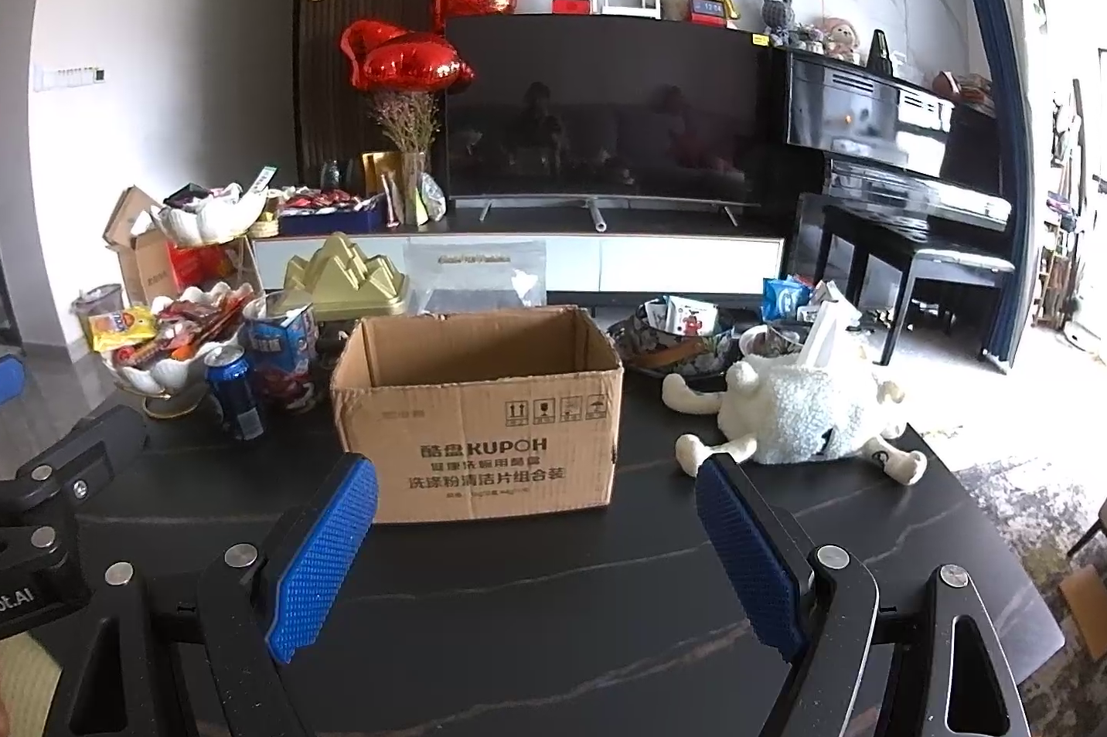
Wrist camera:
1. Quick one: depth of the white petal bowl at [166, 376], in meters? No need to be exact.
The camera is separated from the white petal bowl at [166, 376] by 0.45 meters.
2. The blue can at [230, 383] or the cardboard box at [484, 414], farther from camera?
Of the blue can at [230, 383] and the cardboard box at [484, 414], the more remote from the camera is the blue can.
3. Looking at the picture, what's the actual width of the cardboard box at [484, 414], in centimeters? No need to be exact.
The real width of the cardboard box at [484, 414] is roughly 23 centimeters.
